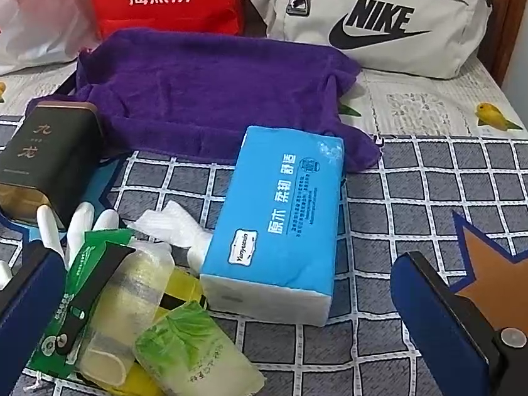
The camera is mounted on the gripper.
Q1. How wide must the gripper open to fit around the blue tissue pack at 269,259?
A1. approximately 0.085 metres

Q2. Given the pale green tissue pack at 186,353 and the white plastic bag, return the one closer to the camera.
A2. the pale green tissue pack

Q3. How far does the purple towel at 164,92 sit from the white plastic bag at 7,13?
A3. approximately 0.265 metres

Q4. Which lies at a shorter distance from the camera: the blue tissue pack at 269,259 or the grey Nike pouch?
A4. the blue tissue pack

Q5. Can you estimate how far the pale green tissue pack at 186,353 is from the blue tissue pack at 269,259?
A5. approximately 0.081 metres

